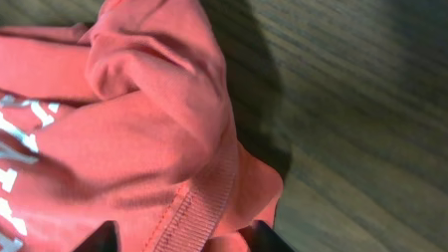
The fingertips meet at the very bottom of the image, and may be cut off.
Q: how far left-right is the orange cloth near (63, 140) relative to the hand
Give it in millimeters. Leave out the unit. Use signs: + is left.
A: +61
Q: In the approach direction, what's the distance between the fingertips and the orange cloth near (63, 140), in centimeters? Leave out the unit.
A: 7
